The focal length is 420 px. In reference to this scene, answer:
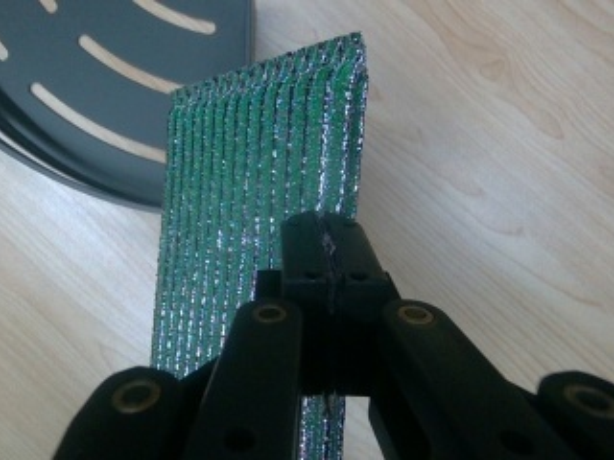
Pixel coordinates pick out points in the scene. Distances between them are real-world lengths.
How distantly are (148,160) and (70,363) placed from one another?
0.431 ft

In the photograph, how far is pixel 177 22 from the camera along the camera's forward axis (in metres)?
0.238

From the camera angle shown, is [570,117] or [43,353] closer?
[43,353]

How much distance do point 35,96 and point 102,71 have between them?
0.141 ft

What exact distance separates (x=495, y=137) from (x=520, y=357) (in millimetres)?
134

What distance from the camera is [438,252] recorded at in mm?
256

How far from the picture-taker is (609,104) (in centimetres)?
26.0

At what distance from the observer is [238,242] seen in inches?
5.80

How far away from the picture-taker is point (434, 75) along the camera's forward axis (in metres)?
0.251

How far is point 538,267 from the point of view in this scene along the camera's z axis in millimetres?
261

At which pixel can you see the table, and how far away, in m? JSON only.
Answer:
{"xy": [542, 144], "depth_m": 0.258}

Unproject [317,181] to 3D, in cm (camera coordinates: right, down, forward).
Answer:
(0.3, -1.4, 12.0)

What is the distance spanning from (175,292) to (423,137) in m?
0.169

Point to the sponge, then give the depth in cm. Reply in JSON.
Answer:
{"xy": [252, 161], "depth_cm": 14.2}

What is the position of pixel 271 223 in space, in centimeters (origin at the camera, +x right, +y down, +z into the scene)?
(-1.2, -0.2, 13.4)

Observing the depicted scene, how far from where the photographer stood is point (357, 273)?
0.271 ft

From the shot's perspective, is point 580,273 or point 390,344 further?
point 580,273

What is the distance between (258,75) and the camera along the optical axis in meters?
0.144

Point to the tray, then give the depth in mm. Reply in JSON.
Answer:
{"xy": [62, 96], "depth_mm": 235}
